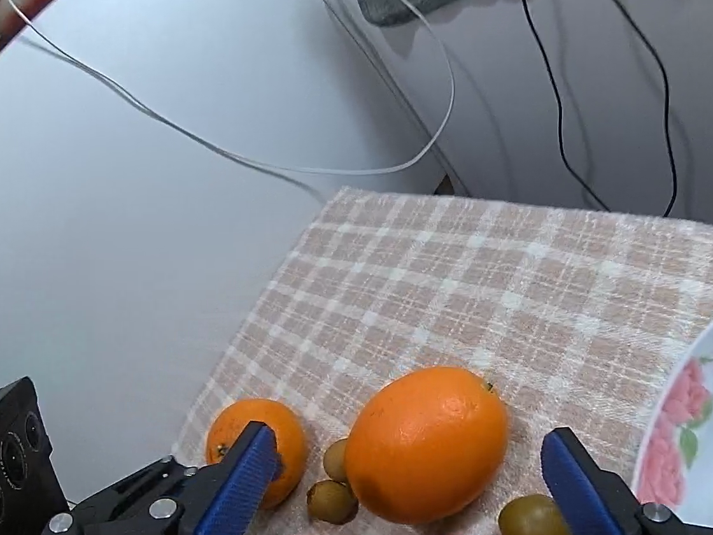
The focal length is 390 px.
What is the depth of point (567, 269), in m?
0.213
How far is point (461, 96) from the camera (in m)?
0.406
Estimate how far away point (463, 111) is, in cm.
42.9
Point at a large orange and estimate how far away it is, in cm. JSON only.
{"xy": [424, 450], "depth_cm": 14.1}
